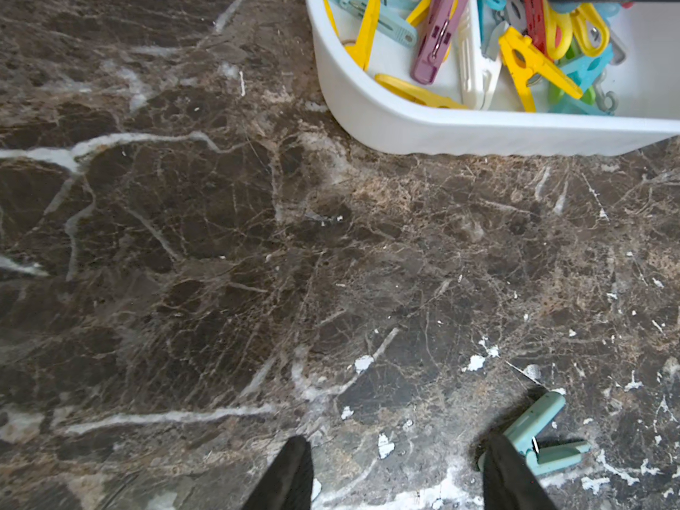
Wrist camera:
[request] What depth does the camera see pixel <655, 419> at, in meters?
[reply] Close to 0.212 meters.
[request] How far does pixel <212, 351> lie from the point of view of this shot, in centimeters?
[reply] Maybe 18.1 centimeters.
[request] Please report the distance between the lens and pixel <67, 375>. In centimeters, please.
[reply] The camera is 17.2 centimeters from pixel <67, 375>.
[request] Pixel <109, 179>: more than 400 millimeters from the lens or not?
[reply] No.
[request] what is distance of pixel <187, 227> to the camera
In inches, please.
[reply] The camera is 7.3 inches from pixel <187, 227>.
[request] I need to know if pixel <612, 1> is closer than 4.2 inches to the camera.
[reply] No.
